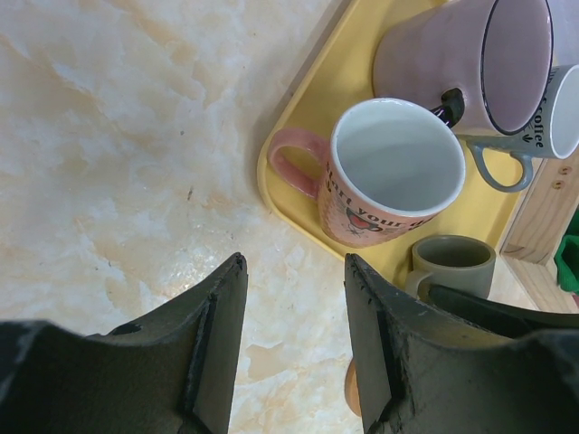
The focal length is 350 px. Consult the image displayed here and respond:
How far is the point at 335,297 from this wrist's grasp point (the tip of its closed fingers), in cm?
14.5

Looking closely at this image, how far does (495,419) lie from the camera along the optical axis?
0.043 metres

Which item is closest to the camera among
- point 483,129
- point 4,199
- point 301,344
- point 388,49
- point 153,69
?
point 4,199

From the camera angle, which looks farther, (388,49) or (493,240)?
(493,240)

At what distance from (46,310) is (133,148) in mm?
90

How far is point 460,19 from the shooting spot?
0.652 feet

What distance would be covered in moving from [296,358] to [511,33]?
27.7 cm

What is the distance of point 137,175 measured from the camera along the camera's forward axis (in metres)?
0.184

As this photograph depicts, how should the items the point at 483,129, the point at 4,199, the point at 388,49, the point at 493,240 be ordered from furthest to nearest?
1. the point at 493,240
2. the point at 388,49
3. the point at 483,129
4. the point at 4,199

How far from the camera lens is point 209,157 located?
0.672 ft

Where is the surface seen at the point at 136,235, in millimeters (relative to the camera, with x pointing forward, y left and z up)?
(189, 85, -10)

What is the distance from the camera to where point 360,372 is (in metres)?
0.113

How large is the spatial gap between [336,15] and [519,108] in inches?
5.46

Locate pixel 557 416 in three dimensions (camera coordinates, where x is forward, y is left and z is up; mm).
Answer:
(33, -25, -19)

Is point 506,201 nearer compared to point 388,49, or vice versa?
point 388,49

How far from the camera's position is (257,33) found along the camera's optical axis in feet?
0.681

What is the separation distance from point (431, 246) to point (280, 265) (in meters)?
0.153

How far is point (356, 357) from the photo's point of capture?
118 mm

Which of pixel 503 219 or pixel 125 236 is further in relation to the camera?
pixel 503 219

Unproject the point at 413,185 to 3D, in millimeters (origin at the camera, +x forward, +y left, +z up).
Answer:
(210, -71, 19)

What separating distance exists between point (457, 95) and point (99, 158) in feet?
0.644

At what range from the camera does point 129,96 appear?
6.91 inches

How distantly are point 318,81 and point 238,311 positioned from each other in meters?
0.170

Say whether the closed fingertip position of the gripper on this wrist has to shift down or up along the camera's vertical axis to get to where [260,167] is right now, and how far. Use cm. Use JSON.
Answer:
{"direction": "up", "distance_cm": 4.9}

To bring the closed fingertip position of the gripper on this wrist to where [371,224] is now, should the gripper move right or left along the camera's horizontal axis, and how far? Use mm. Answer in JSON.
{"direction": "right", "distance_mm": 37}

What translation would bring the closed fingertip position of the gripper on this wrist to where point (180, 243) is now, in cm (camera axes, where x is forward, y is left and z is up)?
(5.5, 6.7, 0.4)

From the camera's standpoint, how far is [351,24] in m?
0.243
